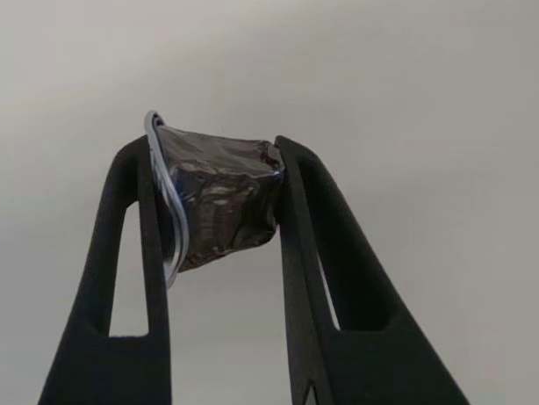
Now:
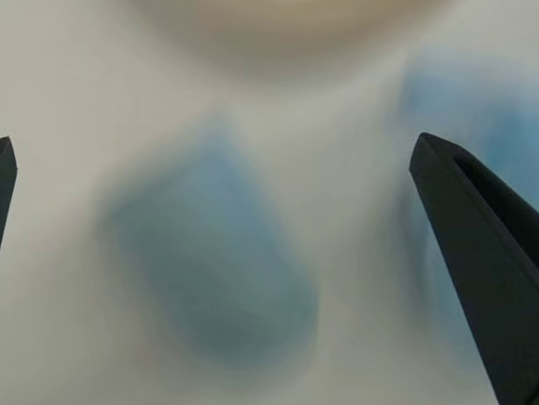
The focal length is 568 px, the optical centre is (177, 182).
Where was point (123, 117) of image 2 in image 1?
out of view
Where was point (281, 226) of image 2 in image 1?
out of view
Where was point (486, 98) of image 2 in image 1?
out of view
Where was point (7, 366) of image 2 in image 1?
[415, 192]
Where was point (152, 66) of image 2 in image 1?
out of view
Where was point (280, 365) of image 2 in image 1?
out of view
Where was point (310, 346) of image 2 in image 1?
out of view
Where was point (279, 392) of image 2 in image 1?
out of view
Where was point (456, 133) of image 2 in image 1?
out of view
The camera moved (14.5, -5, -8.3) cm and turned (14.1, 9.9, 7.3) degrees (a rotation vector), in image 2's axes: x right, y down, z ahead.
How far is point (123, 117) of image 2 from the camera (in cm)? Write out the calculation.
Same point in image 1: out of view, so can't triangulate
Estimated depth ~ 30.0 cm
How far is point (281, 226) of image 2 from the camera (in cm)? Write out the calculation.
Same point in image 1: out of view, so can't triangulate
Estimated depth ~ 30.5 cm
